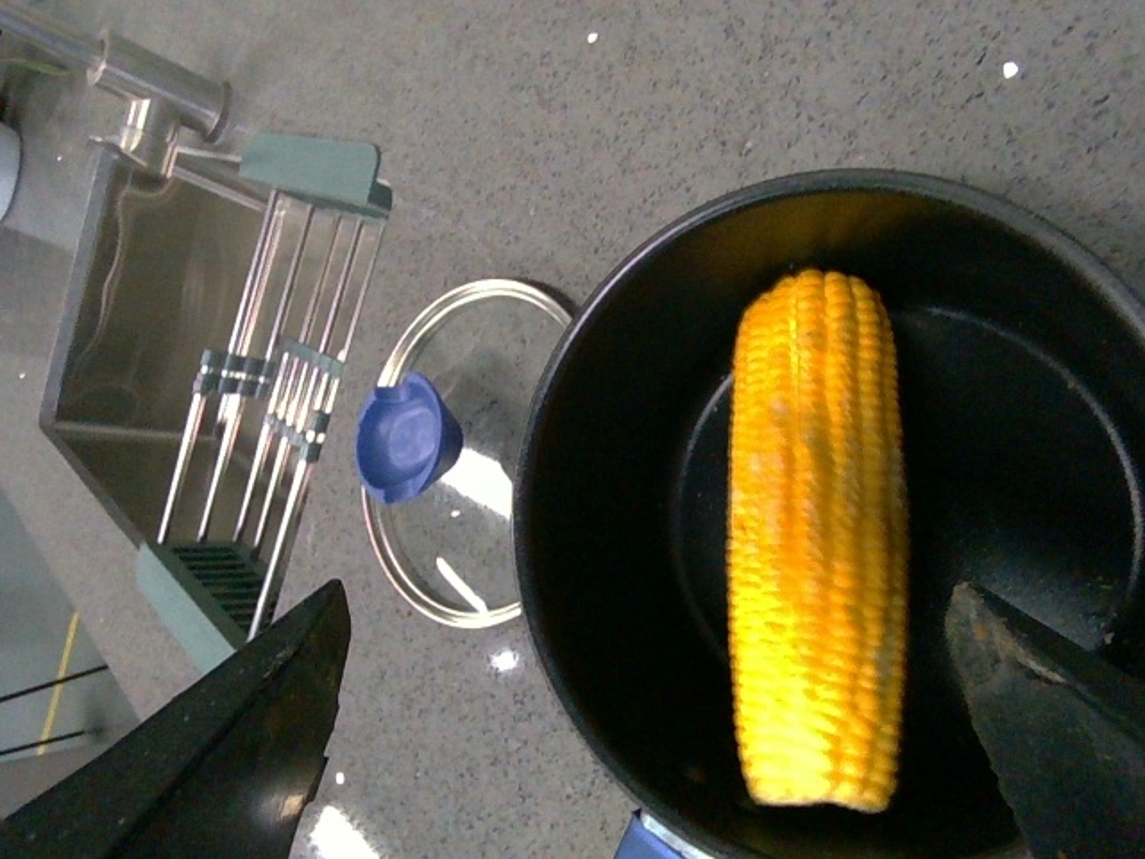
Query: 33 mm of clearance, enough for the corn? True or false?
Result: false
Query: What's the distance to the corn from the camera position (millimeters)? Roughly is fine.
Result: 199 mm
Query: Longest side of the corn — how long (millimeters)? Roughly is fine.
Result: 150 mm
